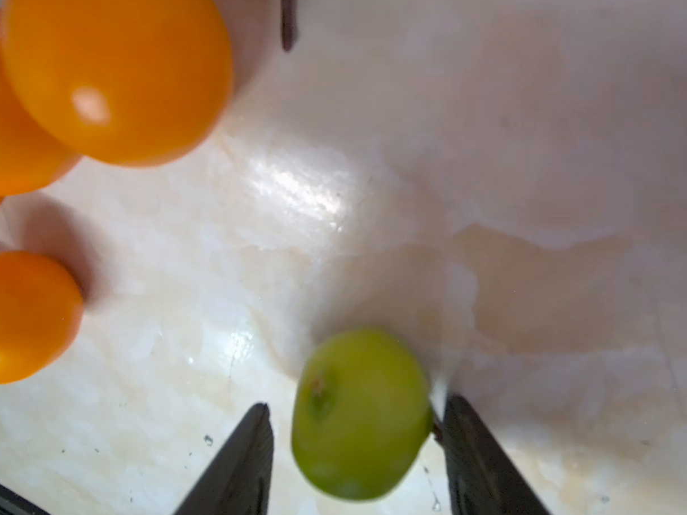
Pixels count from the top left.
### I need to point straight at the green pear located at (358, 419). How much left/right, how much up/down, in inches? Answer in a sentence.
Along its own axes, the gripper should go toward the green pear located at (358, 419) by 0.0 in to the right and 0.7 in up.

